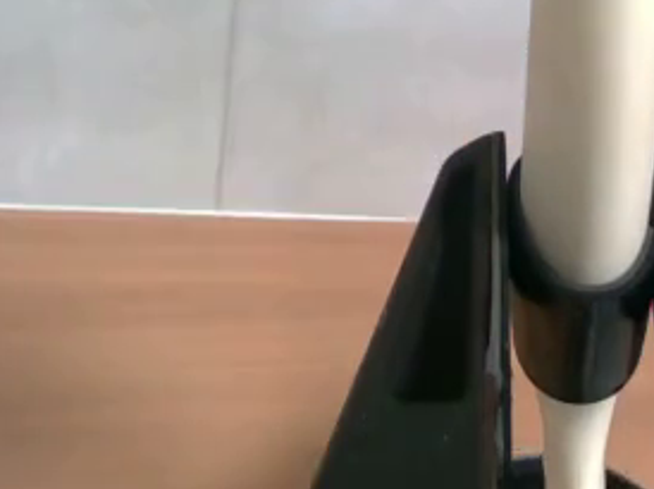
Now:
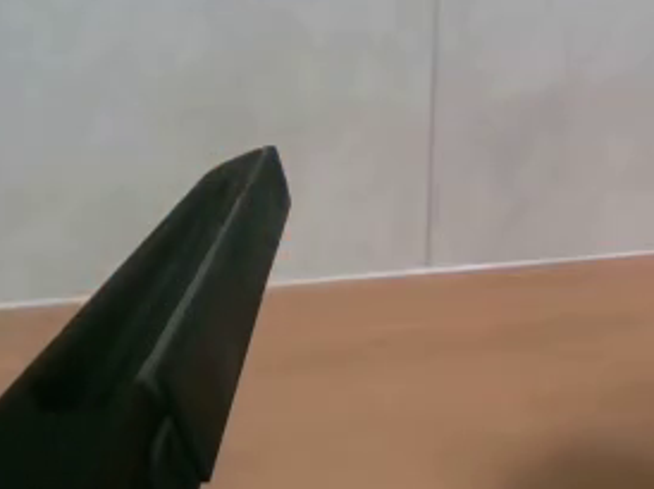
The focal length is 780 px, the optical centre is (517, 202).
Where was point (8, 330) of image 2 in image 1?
out of view
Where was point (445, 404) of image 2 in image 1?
[184, 379]
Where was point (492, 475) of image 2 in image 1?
[216, 474]
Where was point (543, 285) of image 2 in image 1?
[342, 245]
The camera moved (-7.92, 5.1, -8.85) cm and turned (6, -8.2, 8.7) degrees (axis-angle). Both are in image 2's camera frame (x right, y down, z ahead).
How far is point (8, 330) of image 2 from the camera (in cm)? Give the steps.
Match in image 1: out of view, so can't triangulate
Depth by eye ≈ 71.9 cm
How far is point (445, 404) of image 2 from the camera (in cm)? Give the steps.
Match in image 1: (184, 379)
Lens distortion: small
With the camera's turn undone = (184, 379) rotated by (-6, 8.2, -8.7) degrees = (336, 497)
Shift in x = 336 - 445 = -109 px
Pixels from centre = 336 - 517 = -181 px
Depth = (focal length × move right - pixels from centre × move ahead) / shift = (780 × (-7.92) - (-181) × (-8.85)) / (-109) = (-6177.6 - 1601.85) / (-109) = -7779.45 / (-109) = 71.4 cm
